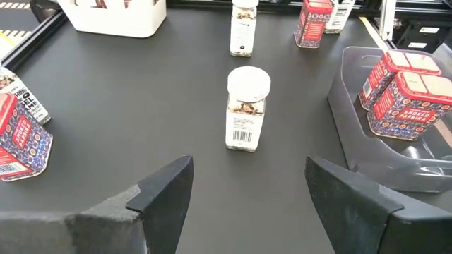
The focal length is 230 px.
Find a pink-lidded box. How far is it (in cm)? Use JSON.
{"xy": [413, 103], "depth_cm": 27.7}
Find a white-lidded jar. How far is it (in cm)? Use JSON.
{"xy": [248, 78], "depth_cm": 24.3}
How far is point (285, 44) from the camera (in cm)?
48.1
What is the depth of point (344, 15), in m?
0.483
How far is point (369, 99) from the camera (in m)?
0.352
